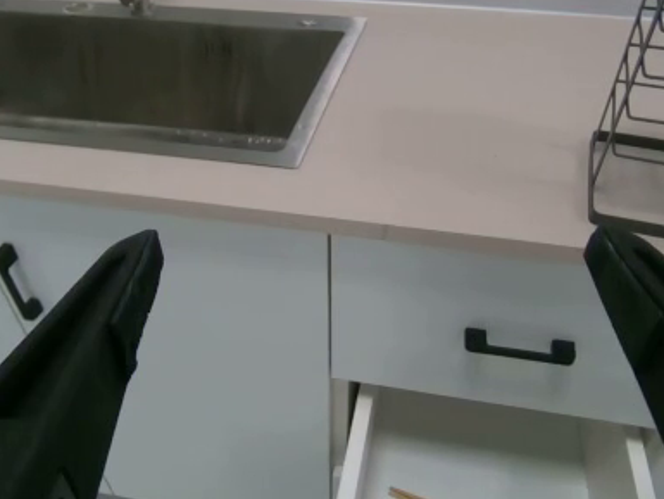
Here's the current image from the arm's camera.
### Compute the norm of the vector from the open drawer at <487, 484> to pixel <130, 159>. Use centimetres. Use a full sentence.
A straight line from the open drawer at <487, 484> to pixel <130, 159> would be 57.3 centimetres long.

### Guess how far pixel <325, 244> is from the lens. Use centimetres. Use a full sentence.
Pixel <325, 244> lies at roughly 50.4 centimetres from the camera.

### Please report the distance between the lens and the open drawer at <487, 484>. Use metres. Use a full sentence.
The depth of the open drawer at <487, 484> is 0.705 metres.

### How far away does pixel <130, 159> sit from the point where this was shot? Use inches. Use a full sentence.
The range from the camera to pixel <130, 159> is 21.3 inches.

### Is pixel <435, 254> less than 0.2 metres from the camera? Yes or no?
No.

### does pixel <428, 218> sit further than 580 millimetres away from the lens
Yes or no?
No.

